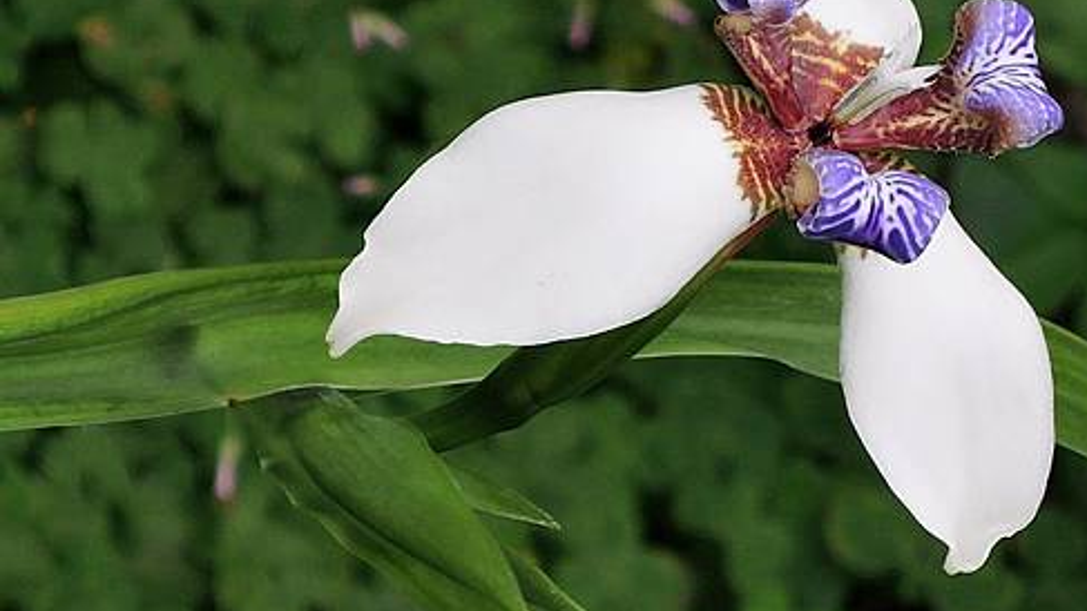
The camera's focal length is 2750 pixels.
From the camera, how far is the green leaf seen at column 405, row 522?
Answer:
Roughly 29.3cm.
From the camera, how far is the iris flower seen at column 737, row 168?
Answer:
Roughly 27.9cm.
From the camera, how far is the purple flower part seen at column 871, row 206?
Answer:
Roughly 27.4cm.
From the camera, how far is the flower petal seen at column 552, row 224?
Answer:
Roughly 26.1cm.
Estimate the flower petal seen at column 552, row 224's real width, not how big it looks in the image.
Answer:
Roughly 2.3cm.
